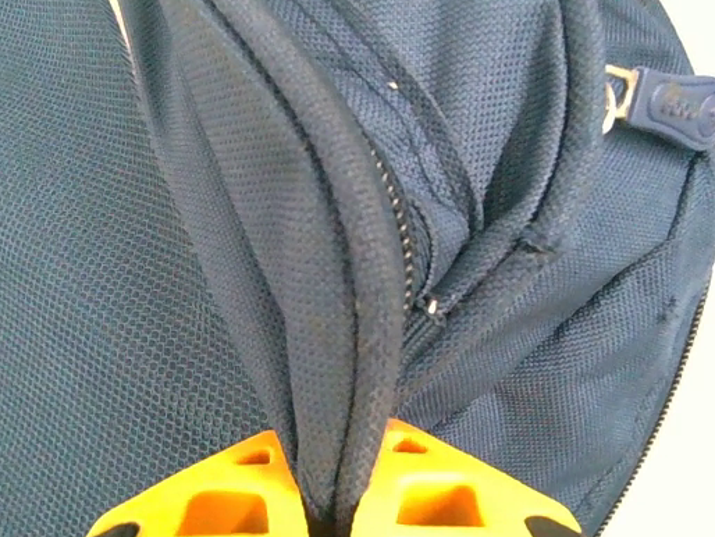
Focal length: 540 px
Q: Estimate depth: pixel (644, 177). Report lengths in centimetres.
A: 10.8
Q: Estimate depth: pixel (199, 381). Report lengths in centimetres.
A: 11.7
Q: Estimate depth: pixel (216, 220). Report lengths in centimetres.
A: 9.0
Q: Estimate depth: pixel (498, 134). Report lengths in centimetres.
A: 8.2
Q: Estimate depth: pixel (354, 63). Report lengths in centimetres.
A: 8.1
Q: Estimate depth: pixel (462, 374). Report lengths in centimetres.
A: 10.0
